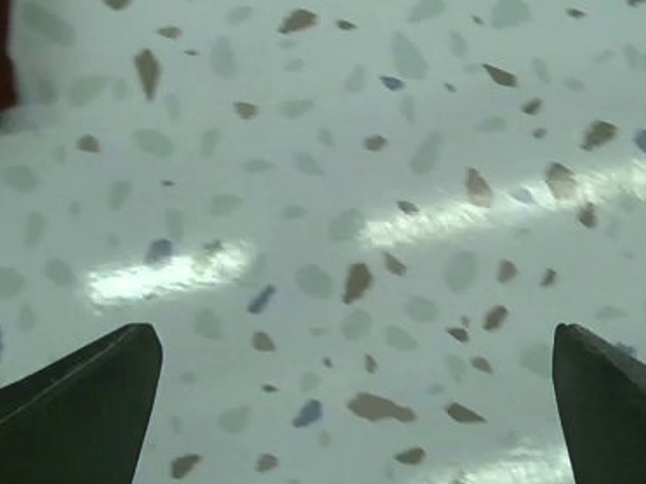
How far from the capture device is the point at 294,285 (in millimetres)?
326

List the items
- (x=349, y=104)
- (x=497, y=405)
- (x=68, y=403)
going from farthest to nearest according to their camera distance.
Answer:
(x=349, y=104) → (x=497, y=405) → (x=68, y=403)

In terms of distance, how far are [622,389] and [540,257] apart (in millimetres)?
224

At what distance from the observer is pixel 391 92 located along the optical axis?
33.2cm

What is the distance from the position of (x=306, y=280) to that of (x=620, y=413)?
229mm

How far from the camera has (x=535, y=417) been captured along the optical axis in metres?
0.31

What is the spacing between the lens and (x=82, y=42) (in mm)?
347

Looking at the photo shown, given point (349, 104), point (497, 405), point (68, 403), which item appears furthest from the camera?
point (349, 104)

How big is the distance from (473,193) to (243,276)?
4.61 inches

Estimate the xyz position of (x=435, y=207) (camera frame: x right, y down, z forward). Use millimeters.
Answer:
(54, -17, 324)

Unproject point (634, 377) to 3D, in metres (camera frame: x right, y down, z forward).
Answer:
(0.050, 0.022, 0.105)

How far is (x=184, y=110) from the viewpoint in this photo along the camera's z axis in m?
0.34

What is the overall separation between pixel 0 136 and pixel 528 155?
259 millimetres

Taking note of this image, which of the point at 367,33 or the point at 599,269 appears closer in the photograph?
the point at 599,269

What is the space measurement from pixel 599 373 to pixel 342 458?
220mm

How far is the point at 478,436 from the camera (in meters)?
0.31

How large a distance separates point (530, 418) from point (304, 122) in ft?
0.58

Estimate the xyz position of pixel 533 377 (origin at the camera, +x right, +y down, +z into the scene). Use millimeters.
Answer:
(99, 64, 312)

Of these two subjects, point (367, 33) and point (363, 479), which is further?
point (367, 33)

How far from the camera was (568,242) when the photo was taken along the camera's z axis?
0.32m

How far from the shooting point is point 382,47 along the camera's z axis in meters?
0.33

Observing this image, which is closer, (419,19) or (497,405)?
(497,405)

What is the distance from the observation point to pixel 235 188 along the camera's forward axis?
1.092 ft
